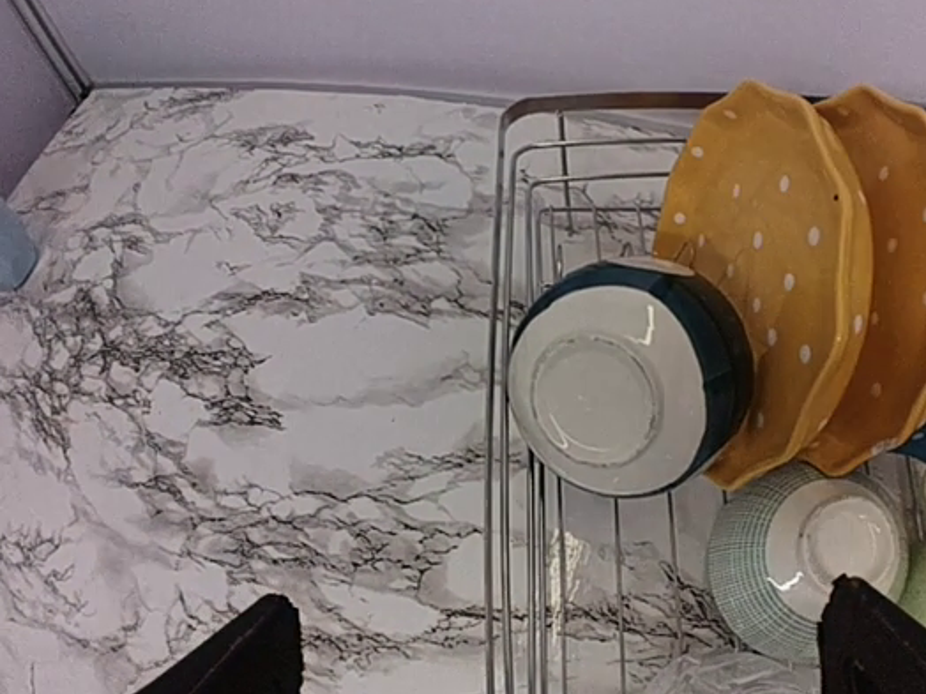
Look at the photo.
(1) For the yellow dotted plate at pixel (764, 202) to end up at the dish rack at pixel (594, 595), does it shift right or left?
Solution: left
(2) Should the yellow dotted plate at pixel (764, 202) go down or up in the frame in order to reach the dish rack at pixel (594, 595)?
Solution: down
